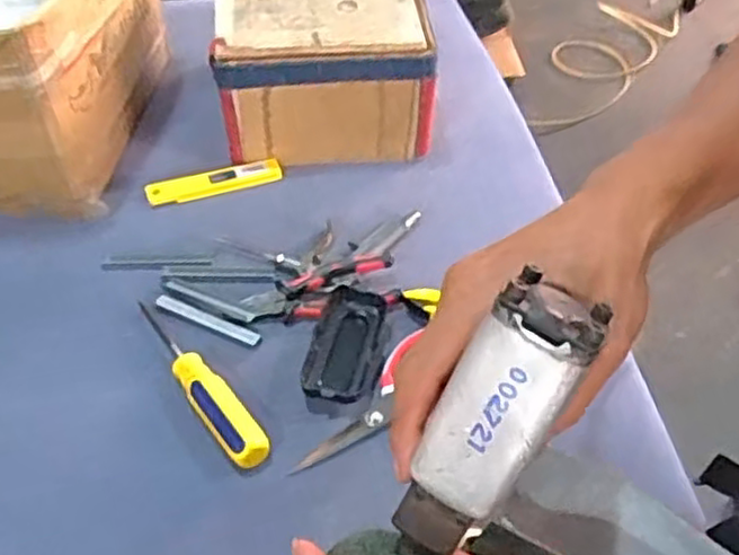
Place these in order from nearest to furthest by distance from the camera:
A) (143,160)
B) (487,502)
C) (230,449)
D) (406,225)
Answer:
(487,502) → (230,449) → (406,225) → (143,160)

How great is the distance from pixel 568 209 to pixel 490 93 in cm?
59.5

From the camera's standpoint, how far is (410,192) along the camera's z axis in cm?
80.2

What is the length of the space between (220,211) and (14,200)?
0.195 metres

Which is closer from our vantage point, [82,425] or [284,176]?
[82,425]

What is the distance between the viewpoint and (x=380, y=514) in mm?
561

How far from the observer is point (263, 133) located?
0.799 meters

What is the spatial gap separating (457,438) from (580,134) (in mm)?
2028

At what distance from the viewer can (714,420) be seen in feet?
5.688

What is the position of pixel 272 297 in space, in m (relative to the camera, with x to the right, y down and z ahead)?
(-0.085, 0.019, 0.687)

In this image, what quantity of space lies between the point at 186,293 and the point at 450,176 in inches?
11.83

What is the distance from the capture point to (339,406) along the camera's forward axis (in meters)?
0.625

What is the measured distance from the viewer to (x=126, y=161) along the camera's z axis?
832mm

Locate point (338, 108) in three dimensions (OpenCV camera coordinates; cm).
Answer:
(-3.0, -16.5, 78.9)

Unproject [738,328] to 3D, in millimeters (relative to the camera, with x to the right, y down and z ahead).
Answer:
(838, 118, 1742)

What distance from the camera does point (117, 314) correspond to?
0.689 m

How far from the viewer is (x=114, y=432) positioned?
0.624m

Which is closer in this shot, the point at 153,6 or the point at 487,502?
the point at 487,502

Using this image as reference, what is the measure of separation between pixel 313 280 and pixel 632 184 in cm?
38.7

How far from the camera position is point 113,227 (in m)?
0.765

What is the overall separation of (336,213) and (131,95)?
26.0 cm

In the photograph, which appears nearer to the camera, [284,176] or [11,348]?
[11,348]

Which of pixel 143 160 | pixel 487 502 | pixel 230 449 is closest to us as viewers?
pixel 487 502
